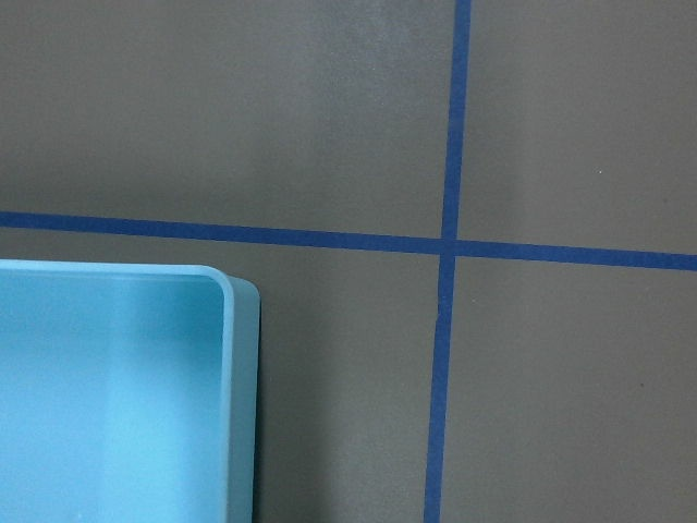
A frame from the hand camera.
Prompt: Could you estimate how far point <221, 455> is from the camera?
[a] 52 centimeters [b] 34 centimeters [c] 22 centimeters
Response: c

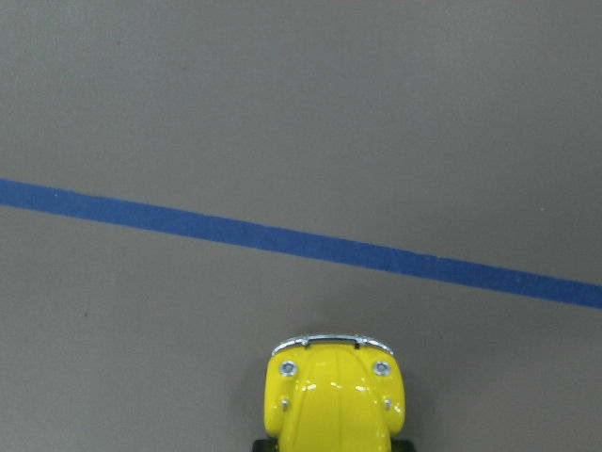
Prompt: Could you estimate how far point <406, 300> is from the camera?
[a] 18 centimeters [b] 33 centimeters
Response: a

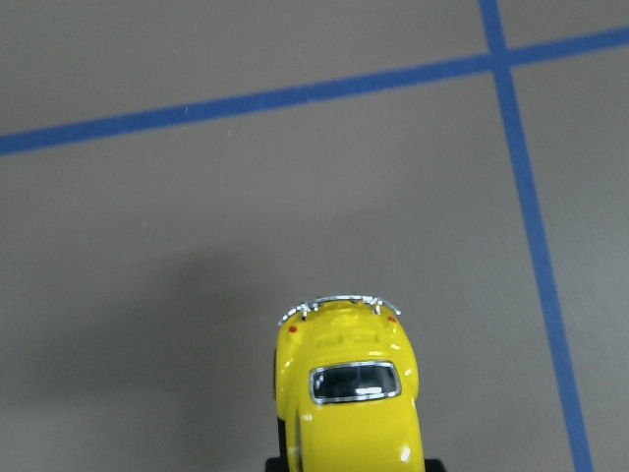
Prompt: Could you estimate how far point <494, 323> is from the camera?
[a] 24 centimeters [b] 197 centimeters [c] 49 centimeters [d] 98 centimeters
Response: a

